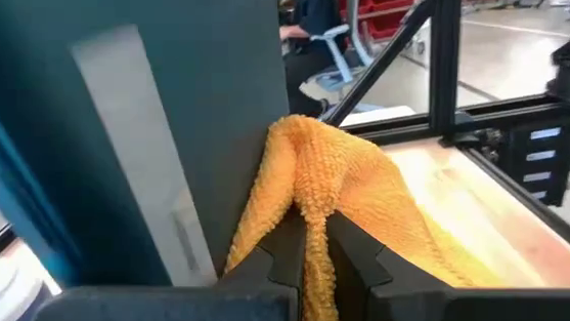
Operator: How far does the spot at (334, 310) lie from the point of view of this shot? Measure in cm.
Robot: Roughly 7.8 cm
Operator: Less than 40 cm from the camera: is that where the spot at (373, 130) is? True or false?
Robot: False
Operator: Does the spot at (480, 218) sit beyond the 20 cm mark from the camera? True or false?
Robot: True
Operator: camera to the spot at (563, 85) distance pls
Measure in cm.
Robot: Roughly 58.3 cm
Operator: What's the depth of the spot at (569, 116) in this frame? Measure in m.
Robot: Roughly 0.569 m
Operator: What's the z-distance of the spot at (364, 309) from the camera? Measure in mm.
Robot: Roughly 59 mm
